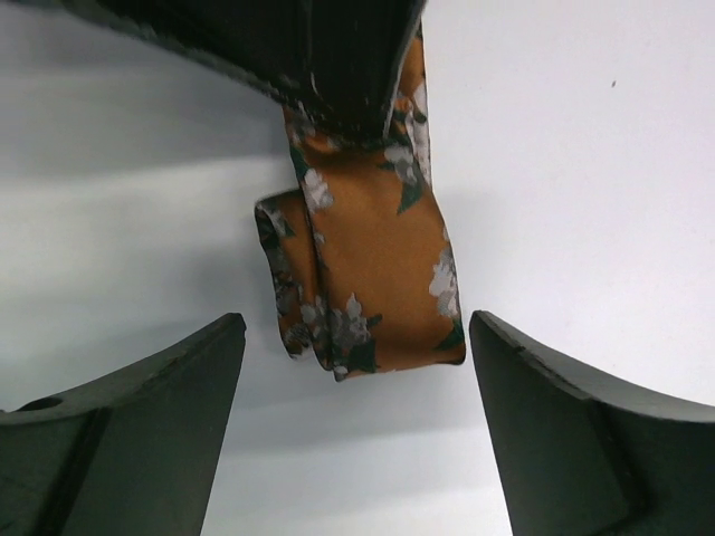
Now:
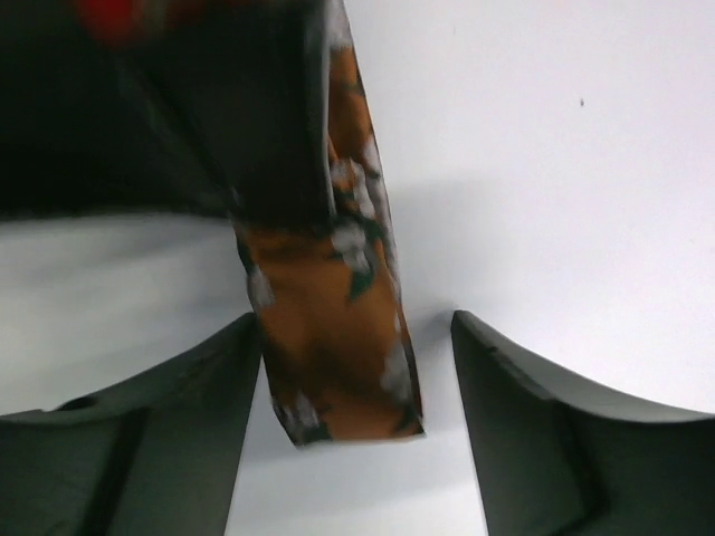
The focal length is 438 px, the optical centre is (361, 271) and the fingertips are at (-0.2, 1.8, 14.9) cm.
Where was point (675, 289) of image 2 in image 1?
[676, 280]
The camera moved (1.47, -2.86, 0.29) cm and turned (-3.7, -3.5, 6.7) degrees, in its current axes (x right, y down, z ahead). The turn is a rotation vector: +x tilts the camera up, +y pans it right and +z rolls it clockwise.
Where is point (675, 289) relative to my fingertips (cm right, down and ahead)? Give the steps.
In image 1: (676, 280)
Lens distortion: small
With the camera's turn undone = (676, 280) rotated by (3.7, 3.5, -6.7) degrees = (717, 211)
Shift in y = 211 - 289 = -78 px
Pixels from centre = 211 - 271 = -60 px
Depth = (focal length * move down - pixels from centre * move ahead) / shift = (438 * (-2.86) - (-60) * 0.29) / (-78) = (-1252.68 - (-17.4)) / (-78) = -1235.28 / (-78) = 15.8 cm
Right of the camera ≈ 11.5 cm
Down from the camera ≈ 0.7 cm
Offset = (right, down, depth) - fingertips = (11.5, 0.7, 15.8) - (-0.2, 1.8, 14.9) = (11.7, -1.1, 0.9) cm
Is that point where the fingertips would close? no
